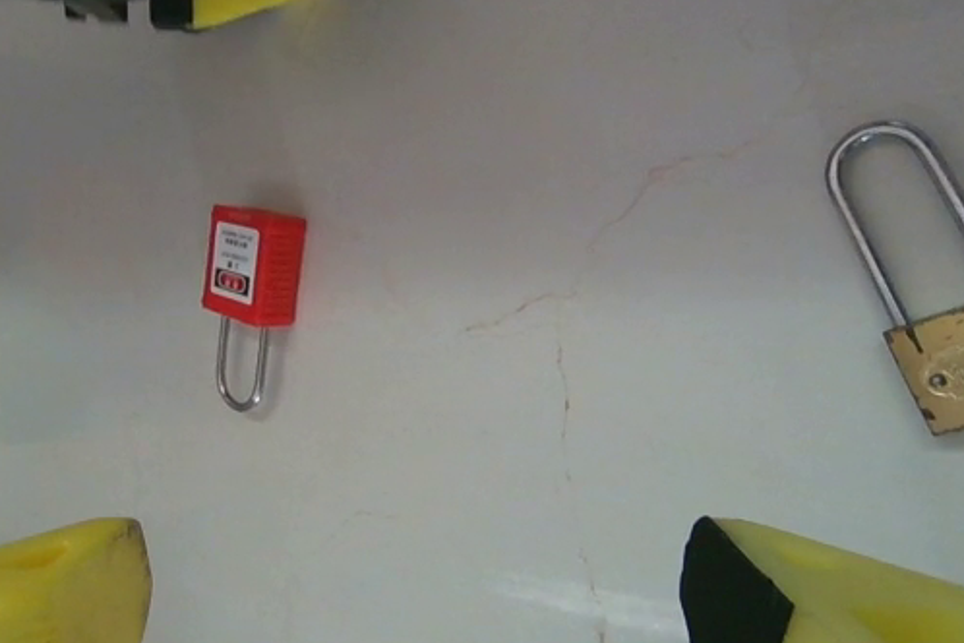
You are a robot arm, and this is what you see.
### After a pan to centre the red padlock seen at (256, 266) that goes twice as far as needed, on which side of centre does the red padlock seen at (256, 266) end up, left or right?
right

### If you cut the photo in half but wanted to keep the brass padlock seen at (955, 361), which half would you keep, left or right?
right

### Would the red padlock seen at (256, 266) need a longer hook than the brass padlock seen at (955, 361) to pull it in to the camera?
yes

### To focus on the red padlock seen at (256, 266) instead of the brass padlock seen at (955, 361), should a photographer set the lens farther or nearer?
farther

### Split the photo with one vertical cut so the red padlock seen at (256, 266) and the brass padlock seen at (955, 361) land in different parts: is the red padlock seen at (256, 266) in the right or left part?
left

